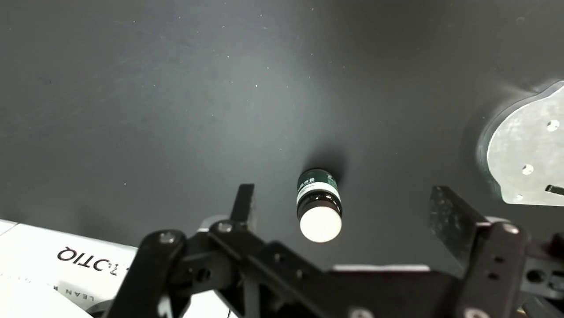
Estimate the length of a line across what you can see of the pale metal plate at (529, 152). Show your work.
Physical size ≈ 16.4 cm
Edges: (525, 100), (525, 204)
Apparent size = 204 − 100 = 104 px
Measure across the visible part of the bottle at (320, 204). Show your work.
Physical size ≈ 6.1 cm
Edges: (296, 206), (341, 204)
Apparent size = √((341 − 296)² + (206 − 204)²) = 45 px
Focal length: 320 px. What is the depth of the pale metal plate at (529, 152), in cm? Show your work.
Depth = focal length × physical size / apparent size = 320 × 16.4 / 104 = 50.5 cm
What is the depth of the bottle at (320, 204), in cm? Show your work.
Depth = focal length × physical size / apparent size = 320 × 6.1 / 45 = 43.4 cm
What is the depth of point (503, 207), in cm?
53.5
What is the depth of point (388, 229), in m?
0.561
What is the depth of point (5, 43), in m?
0.470
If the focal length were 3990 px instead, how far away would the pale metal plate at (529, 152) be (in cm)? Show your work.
Depth = focal length × physical size / apparent size = 3990 × 16.4 / 104 = 629.2 cm
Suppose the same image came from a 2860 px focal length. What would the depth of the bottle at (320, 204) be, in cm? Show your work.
Depth = focal length × physical size / apparent size = 2860 × 6.1 / 45 = 387.7 cm
